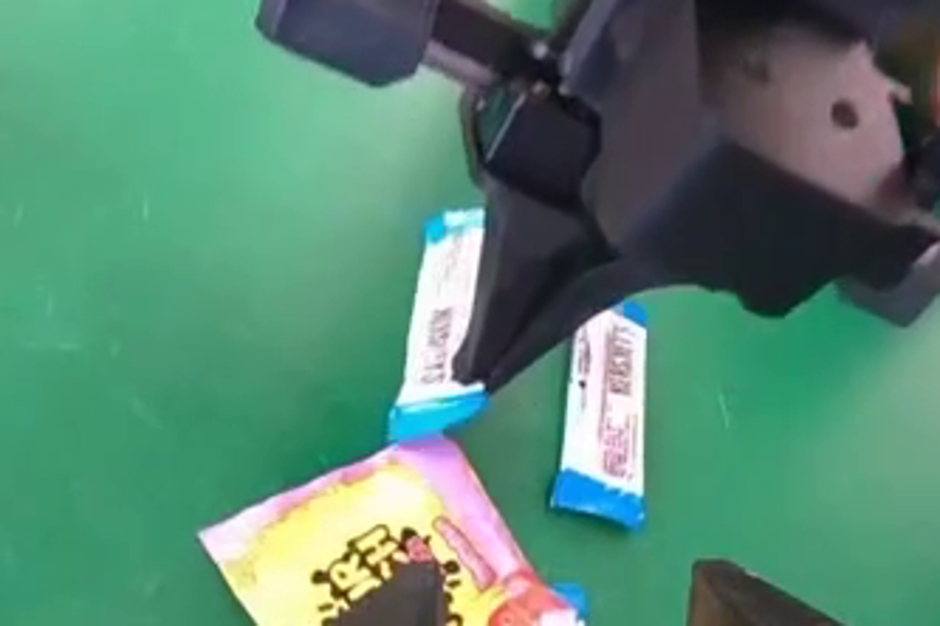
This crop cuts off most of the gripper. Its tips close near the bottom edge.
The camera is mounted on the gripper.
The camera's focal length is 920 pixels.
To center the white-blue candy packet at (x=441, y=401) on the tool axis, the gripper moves 27 mm left and 27 mm down.
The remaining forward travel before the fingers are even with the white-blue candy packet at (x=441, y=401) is 171 mm.
